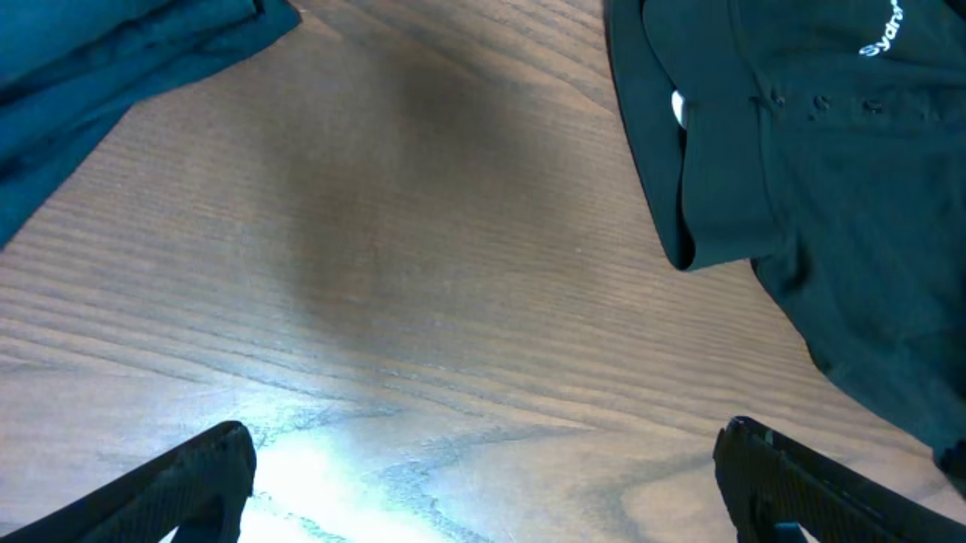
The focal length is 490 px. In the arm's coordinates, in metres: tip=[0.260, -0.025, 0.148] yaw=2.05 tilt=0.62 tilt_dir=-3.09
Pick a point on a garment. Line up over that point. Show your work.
Garment: pixel (95, 53)
Spot straight below the gripper: (392, 369)
Offset right in the picture ≈ -0.126 m
Offset up in the picture ≈ 0.131 m
Picture right, in the arm's axes = (cos(yaw), sin(yaw)) = (cos(2.05), sin(2.05)) = (-0.461, 0.887)
Picture up, in the arm's axes = (-sin(yaw), cos(yaw)) = (-0.887, -0.461)
Move = offset right × picture right + offset up × picture up = -0.126 × (-0.461, 0.887) + 0.131 × (-0.887, -0.461) = (-0.058, -0.172) m
Target = tip + move = (0.260, -0.025) + (-0.058, -0.172) = (0.202, -0.197) m
Distance to move = √((-0.058)² + (-0.172)²) = 0.182 m
Lined up before the move (within 0.02 m)? 0.182 ≥ 0.02, so no
